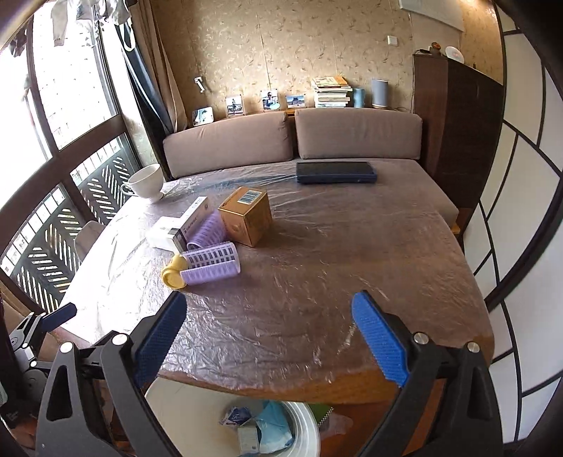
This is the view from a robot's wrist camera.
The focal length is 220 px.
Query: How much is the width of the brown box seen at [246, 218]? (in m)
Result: Looks like 0.068 meters.
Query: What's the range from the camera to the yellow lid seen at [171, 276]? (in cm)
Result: 24.7 centimeters or so.
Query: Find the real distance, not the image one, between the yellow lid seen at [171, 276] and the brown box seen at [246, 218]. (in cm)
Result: Around 12.1 centimeters, point to point.
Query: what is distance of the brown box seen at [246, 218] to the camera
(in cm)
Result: 26.6 centimeters or so.
